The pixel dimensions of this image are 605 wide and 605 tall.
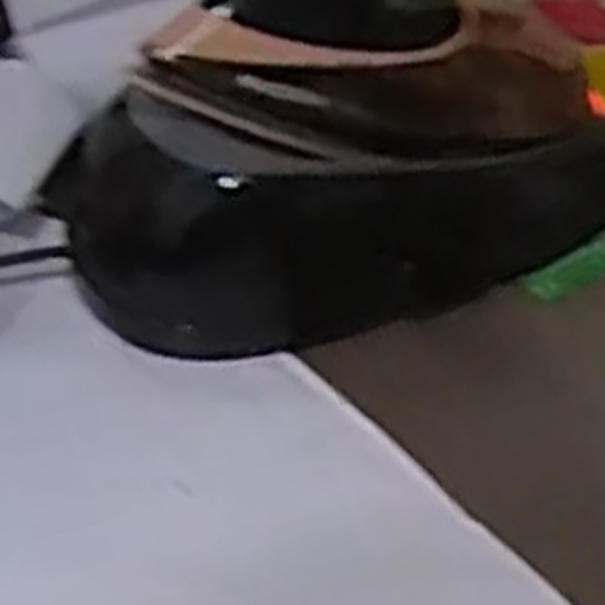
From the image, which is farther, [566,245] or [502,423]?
[566,245]

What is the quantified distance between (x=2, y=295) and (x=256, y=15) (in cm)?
18.8

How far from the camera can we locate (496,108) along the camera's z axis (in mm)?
718

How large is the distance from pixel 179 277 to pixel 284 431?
99 mm

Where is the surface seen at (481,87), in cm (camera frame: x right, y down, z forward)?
(8.7, -10.4, 71.0)

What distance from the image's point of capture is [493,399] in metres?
0.678

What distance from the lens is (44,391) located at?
2.206 ft

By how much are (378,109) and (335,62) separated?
3.1 centimetres

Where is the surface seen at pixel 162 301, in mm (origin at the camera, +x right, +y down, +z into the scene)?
(-66, 0, 705)

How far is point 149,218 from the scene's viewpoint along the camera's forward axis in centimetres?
72.4

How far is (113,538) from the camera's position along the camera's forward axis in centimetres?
60.4

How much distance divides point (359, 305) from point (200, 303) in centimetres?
7.5

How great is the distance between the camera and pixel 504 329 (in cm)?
71.7

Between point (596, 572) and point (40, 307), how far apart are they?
11.67 inches

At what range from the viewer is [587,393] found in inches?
26.90

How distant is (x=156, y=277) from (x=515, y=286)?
17.9 cm

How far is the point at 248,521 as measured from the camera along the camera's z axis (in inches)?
23.67

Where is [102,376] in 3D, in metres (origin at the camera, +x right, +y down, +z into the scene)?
(-0.091, 0.034, 0.686)

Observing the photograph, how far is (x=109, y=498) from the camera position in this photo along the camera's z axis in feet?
2.037
